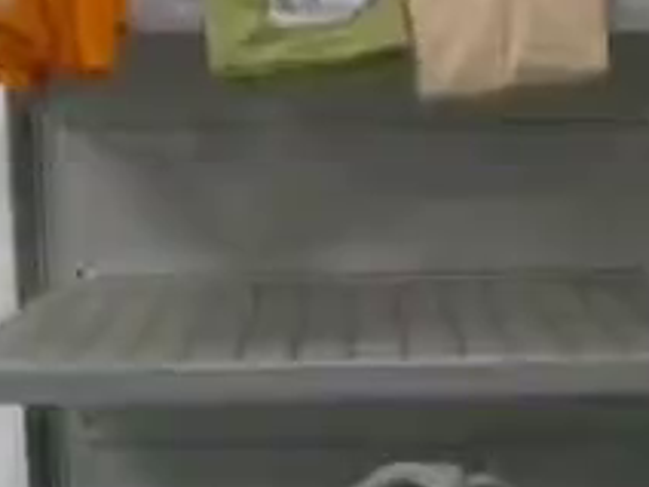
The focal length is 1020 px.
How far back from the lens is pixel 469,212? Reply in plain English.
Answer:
I'd say 136 centimeters.
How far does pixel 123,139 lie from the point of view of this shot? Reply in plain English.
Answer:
It's about 138 centimeters away.
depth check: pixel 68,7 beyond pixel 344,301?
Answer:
no
